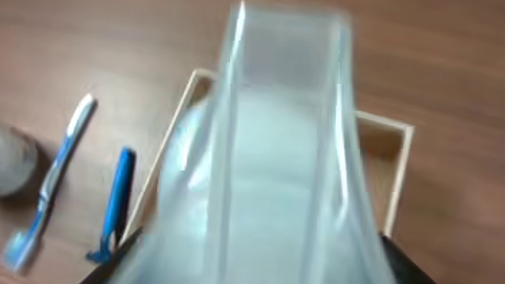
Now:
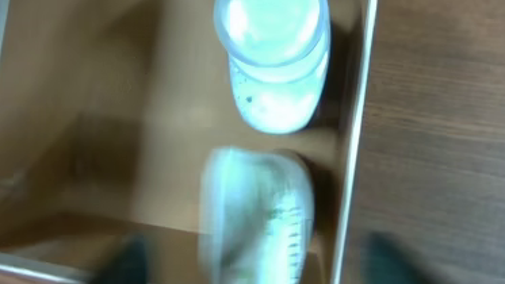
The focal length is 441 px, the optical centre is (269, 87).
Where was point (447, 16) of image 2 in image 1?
[459, 192]
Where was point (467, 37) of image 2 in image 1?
[474, 210]
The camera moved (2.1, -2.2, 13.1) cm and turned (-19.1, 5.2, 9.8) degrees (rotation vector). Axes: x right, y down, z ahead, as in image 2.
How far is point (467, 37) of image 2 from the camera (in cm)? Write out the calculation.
In image 1: (474, 210)
Lens distortion: small
Without the rotation = (474, 210) rotated by (19.1, -5.2, -9.8) degrees = (428, 28)
Shift in x = 428 - 467 = -39 px
Pixels from centre = 428 - 269 = 159 px
Depth = (focal length · move right - pixels from centre · move ahead) / shift = (441 · 2.1 - 159 · 13.1) / (-39) = (926.1 - 2082.9) / (-39) = -1156.8 / (-39) = 29.7 cm
